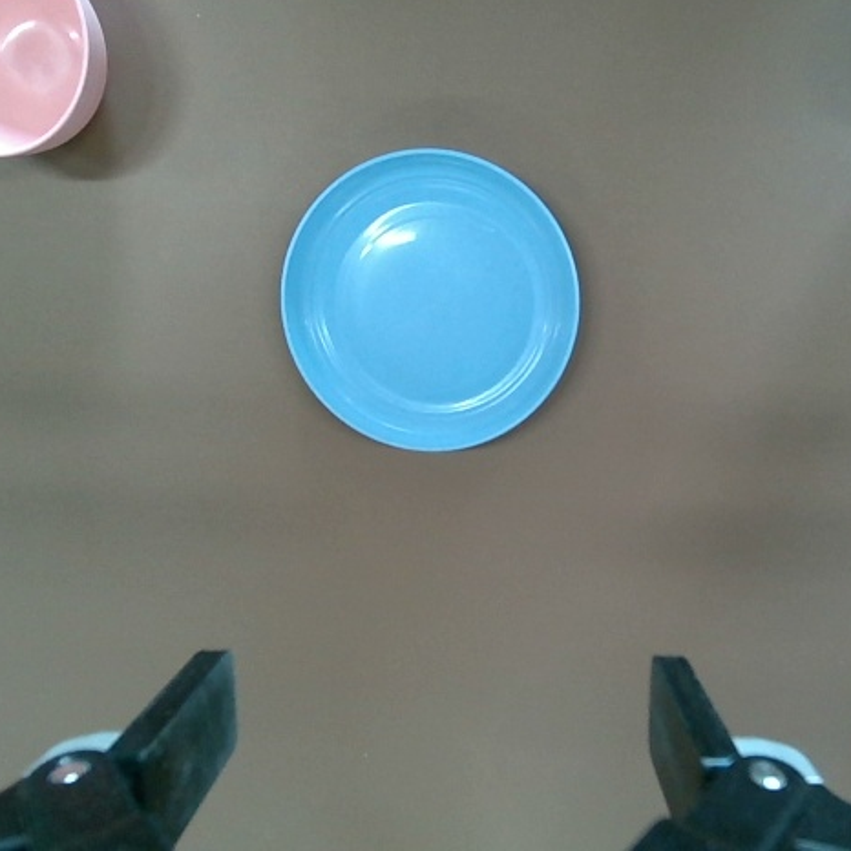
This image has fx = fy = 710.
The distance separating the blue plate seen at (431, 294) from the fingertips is 35.3 cm.
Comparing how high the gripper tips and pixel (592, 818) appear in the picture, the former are higher.
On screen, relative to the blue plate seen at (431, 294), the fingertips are lower.
